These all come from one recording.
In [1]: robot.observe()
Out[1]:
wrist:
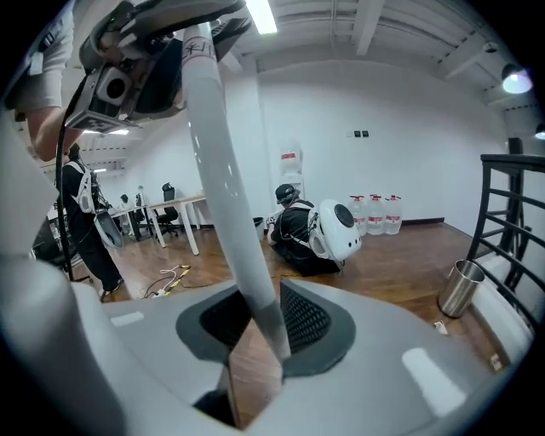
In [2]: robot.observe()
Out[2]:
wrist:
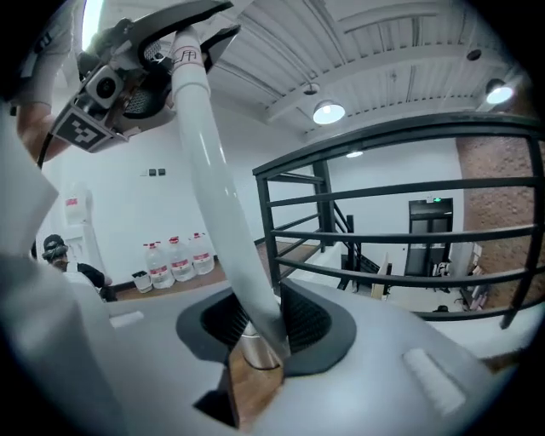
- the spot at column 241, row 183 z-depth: 218 cm
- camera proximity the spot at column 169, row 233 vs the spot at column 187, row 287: The spot at column 187, row 287
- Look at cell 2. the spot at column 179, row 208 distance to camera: 150 cm
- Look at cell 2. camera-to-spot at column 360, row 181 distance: 426 cm
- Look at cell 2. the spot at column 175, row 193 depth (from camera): 147 cm
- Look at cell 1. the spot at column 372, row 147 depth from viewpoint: 138 cm
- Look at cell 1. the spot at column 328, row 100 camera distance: 137 cm
